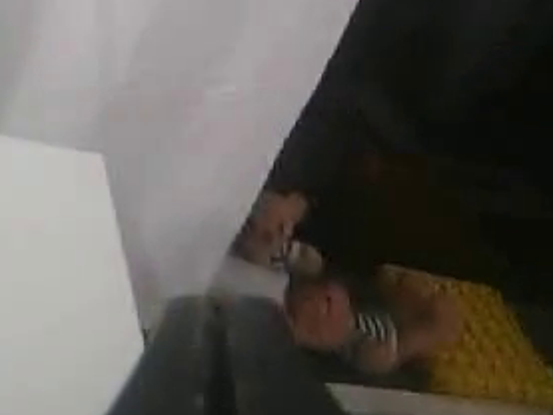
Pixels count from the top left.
<question>Out of the spot at pixel 444,12 and the spot at pixel 224,126, which one is the farther away?</question>
<answer>The spot at pixel 444,12.</answer>
<question>Checking: how far is the spot at pixel 490,18 from my camera right now? A rough figure will do.</question>
<answer>1.6 m.</answer>
<question>Please report the distance between the lens and the spot at pixel 508,58. A rough figure will do.</question>
<answer>1.7 m.</answer>
<question>how far apart the spot at pixel 44,38 and the spot at pixel 444,12
A rough figure will do.</question>
<answer>1.0 m.</answer>
